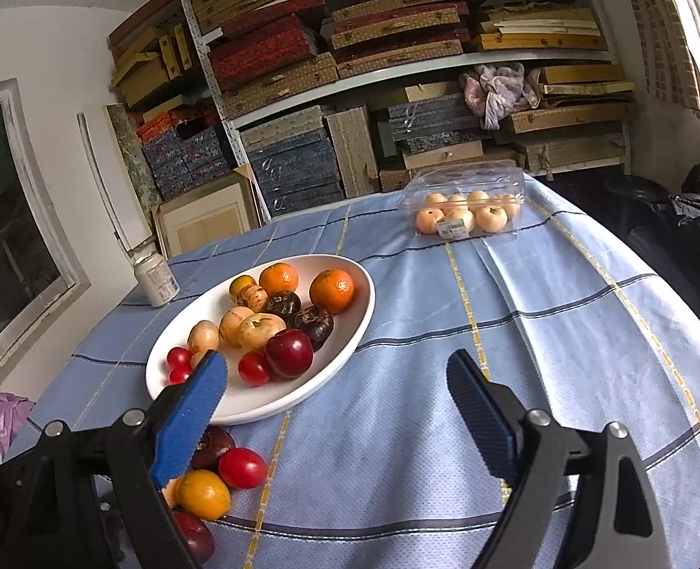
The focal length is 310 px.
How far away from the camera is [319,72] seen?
41.23 inches

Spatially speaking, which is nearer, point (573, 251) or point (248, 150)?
point (573, 251)

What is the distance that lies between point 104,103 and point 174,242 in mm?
945

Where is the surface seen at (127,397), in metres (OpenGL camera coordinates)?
(-0.269, -0.142, -0.292)

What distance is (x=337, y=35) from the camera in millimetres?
950

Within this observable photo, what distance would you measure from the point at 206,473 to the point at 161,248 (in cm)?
162.9

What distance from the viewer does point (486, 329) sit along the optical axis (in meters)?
0.248

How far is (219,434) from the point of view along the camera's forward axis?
20.3 cm

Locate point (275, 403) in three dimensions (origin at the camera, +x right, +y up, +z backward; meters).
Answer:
(-0.050, -0.081, -0.197)

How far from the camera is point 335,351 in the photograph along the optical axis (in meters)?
0.265

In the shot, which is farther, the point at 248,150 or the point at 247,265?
the point at 248,150

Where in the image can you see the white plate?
(260, 407)

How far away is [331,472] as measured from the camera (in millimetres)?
181

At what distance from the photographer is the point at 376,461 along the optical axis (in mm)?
181

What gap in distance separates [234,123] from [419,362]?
1.380 meters

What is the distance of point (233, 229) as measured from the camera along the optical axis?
136.0 cm

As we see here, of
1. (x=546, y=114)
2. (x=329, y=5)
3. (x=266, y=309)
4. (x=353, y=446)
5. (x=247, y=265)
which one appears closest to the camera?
(x=353, y=446)

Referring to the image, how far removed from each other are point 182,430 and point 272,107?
4.518ft
